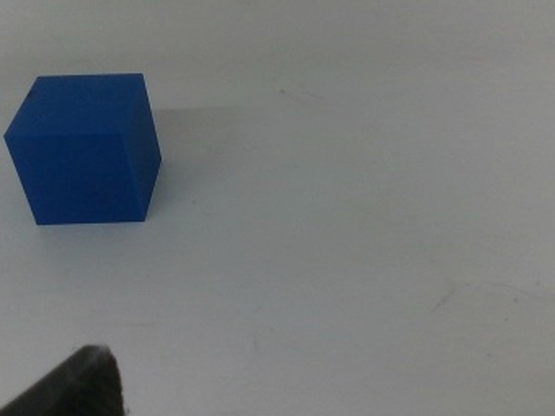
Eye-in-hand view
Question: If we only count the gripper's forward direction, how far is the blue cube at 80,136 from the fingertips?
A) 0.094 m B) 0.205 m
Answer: B) 0.205 m

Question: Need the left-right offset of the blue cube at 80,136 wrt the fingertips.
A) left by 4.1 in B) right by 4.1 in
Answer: A) left by 4.1 in

